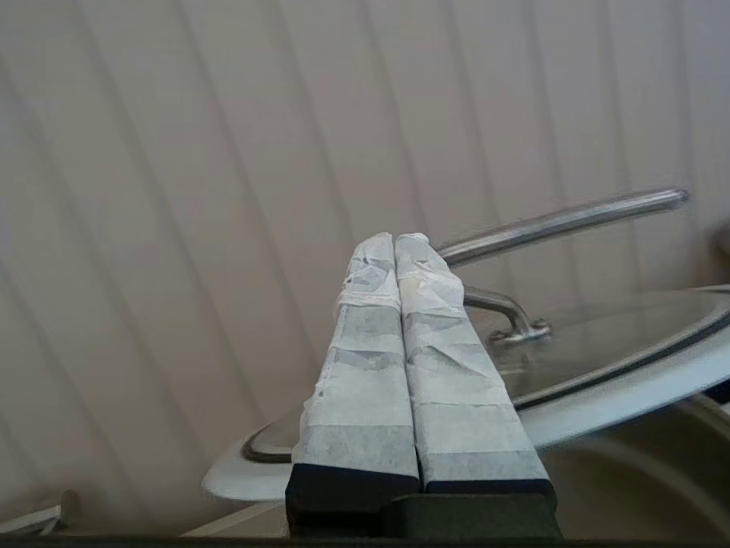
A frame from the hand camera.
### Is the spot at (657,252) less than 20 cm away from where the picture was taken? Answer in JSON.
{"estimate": false}

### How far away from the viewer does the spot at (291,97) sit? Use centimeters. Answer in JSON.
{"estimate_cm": 41}

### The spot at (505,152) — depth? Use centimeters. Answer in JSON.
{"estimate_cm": 47}

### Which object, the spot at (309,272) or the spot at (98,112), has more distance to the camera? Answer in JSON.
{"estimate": "spot at (309,272)"}

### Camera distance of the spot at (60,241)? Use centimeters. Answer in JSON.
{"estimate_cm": 41}

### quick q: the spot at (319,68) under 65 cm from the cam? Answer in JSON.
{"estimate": true}

